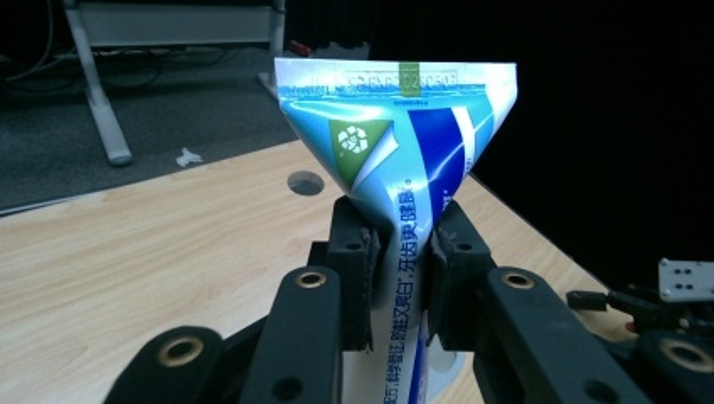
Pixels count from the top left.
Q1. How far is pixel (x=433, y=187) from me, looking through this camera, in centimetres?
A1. I'd estimate 8.6 centimetres.

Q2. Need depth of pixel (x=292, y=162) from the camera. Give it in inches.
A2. It's about 20.2 inches away.

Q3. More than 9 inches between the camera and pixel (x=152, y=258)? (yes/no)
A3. yes

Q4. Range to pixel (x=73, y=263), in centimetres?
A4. Looks like 34.3 centimetres.

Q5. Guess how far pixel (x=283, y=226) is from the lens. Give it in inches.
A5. It's 17.0 inches away.

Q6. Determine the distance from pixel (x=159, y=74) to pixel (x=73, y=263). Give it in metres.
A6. My estimate is 1.627 metres.

